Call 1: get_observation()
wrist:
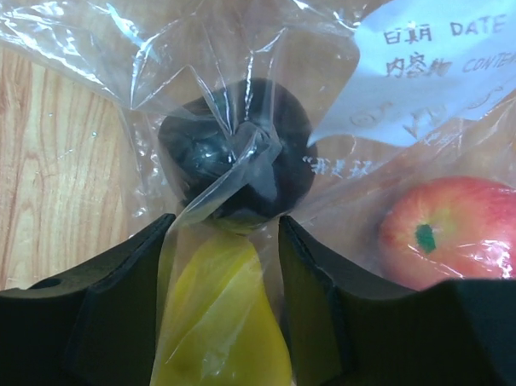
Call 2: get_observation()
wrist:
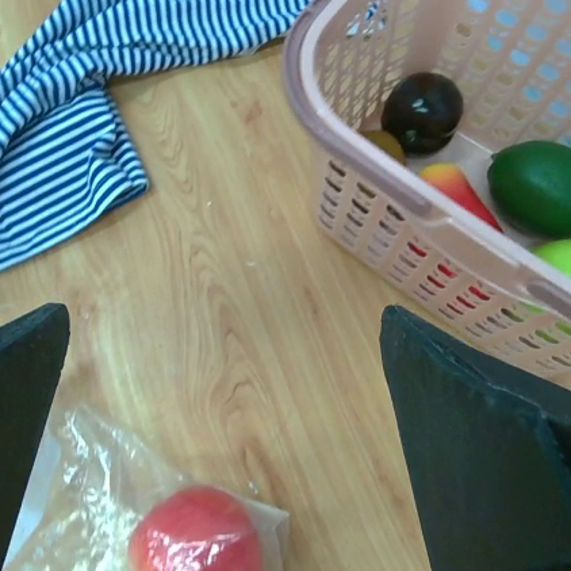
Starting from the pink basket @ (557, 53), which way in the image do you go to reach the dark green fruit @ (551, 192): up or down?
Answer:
Down.
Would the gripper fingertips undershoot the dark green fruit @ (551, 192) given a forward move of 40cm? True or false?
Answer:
False.
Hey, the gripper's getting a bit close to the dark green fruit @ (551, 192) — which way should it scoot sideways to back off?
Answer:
Left.
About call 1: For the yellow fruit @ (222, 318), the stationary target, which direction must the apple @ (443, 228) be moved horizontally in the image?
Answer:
Left.
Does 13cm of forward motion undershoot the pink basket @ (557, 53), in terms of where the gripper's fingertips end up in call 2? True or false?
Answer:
True.
